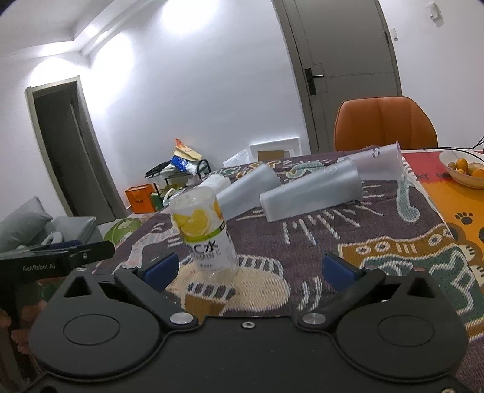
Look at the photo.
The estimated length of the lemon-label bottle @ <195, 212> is 11.4 centimetres.
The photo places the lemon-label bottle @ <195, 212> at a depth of 26.0 centimetres.
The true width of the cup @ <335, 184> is 6.6 centimetres.
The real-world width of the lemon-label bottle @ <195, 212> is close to 5.7 centimetres.
